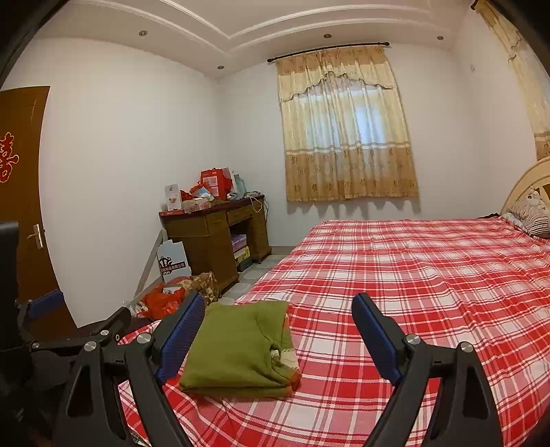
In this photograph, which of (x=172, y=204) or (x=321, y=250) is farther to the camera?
(x=172, y=204)

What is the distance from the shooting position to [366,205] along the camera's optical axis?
221.5 cm

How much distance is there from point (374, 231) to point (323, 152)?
1353 millimetres

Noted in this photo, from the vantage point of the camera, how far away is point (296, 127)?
2232 mm

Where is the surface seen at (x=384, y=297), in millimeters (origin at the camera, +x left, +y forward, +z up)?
(-295, 515, -170)

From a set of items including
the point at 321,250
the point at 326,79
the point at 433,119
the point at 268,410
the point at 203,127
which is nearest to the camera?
the point at 268,410

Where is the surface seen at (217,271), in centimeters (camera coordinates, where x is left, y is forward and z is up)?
(52.8, 178.5, -30.5)

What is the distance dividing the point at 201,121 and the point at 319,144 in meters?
1.49

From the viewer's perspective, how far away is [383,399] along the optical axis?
0.23 meters

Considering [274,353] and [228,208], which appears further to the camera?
[228,208]

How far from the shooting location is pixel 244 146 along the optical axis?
8.449 ft

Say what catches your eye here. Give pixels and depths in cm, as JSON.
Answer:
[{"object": "bed", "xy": [413, 275], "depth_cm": 59.5}]

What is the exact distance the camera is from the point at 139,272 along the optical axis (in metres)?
1.56

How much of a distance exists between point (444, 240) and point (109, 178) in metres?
2.30

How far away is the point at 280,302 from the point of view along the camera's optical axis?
478mm

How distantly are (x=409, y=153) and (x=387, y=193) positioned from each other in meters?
0.53

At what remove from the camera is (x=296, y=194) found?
7.976 feet

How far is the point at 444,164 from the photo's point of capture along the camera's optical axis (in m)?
1.70
